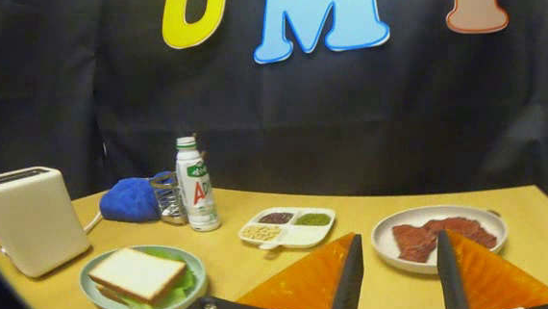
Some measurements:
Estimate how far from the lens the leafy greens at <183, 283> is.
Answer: It's roughly 0.373 m from the lens.
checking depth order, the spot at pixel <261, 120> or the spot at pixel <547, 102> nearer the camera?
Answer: The nearer one is the spot at pixel <547, 102>.
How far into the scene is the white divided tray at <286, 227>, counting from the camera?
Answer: It's roughly 0.565 m from the lens.
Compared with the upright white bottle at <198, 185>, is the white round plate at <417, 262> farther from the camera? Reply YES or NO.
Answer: NO
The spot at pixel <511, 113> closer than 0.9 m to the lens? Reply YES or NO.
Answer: YES
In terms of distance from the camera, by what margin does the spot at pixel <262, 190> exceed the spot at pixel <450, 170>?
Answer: 0.217 m behind.
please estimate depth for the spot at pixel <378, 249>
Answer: About 0.388 m from the camera.
